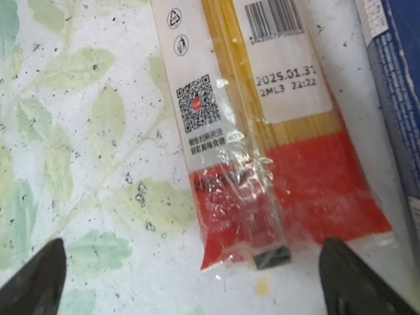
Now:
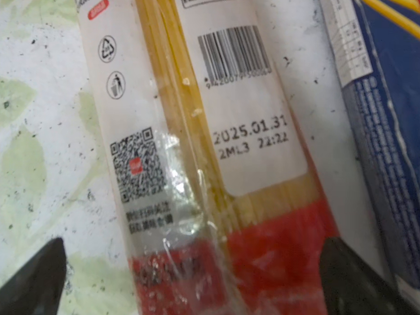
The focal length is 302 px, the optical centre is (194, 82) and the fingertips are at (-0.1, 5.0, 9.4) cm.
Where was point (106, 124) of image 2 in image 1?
[173, 75]
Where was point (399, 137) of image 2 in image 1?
[408, 78]
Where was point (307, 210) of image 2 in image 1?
[330, 137]
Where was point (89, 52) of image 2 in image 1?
[160, 22]
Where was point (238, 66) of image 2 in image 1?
[276, 27]
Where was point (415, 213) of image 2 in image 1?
out of view
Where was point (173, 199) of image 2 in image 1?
[225, 126]
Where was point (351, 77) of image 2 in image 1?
[372, 35]
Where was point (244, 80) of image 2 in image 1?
[281, 38]
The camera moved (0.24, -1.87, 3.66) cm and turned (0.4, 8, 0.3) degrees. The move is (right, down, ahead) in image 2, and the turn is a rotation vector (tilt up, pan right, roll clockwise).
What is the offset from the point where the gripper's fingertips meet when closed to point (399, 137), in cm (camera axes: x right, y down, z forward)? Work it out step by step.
In image 1: (408, 78)
Lens distortion: small
With the camera's turn undone = (408, 78) rotated by (-0.4, -8, -0.3) degrees = (350, 79)
Disparity in y = 79 - 137 = -58 px
Pixels from centre = 79 - 82 = -3 px
Depth = (focal length * move down - pixels from centre * move ahead) / disparity = (302 * (-1.87) - (-3) * 3.66) / (-58) = (-564.74 - (-10.98)) / (-58) = -553.76 / (-58) = 9.5 cm
Right of the camera = (x - centre x) * depth / focal length = (399 - 194) * 9.5 / 302 = 6.4 cm
Down from the camera = (y - centre y) * depth / focal length = (137 - 82) * 9.5 / 302 = 1.7 cm
Offset = (right, down, depth) - fingertips = (6.4, 1.7, 9.5) - (-0.1, 5.0, 9.4) = (6.5, -3.3, 0.1) cm
Between the fingers? no
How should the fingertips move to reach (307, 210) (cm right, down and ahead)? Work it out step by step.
In image 1: (330, 137)
Lens distortion: small
With the camera's turn undone = (330, 137) rotated by (-0.4, -8, -0.3) degrees = (282, 136)
Disparity in y = 136 - 210 = -74 px
Pixels from centre = 136 - 82 = 54 px
Depth = (focal length * move down - pixels from centre * move ahead) / disparity = (302 * (-1.87) - 54 * 3.66) / (-74) = (-564.74 - 197.64) / (-74) = -762.38 / (-74) = 10.3 cm
Right of the camera: about 3.9 cm
Down from the camera: about 4.1 cm
Offset = (right, down, depth) - fingertips = (3.9, 4.1, 10.3) - (-0.1, 5.0, 9.4) = (4.0, -0.9, 0.9) cm
Between the fingers? maybe
